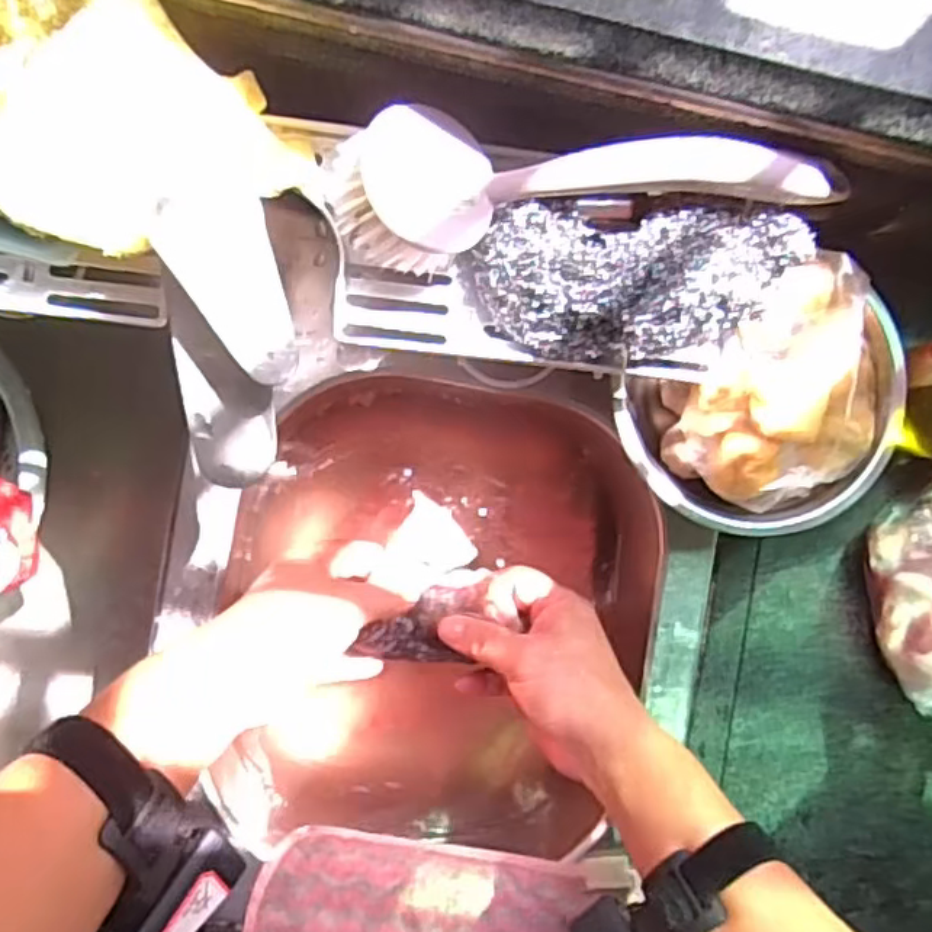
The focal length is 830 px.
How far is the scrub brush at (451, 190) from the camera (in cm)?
38.9
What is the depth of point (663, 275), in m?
0.383
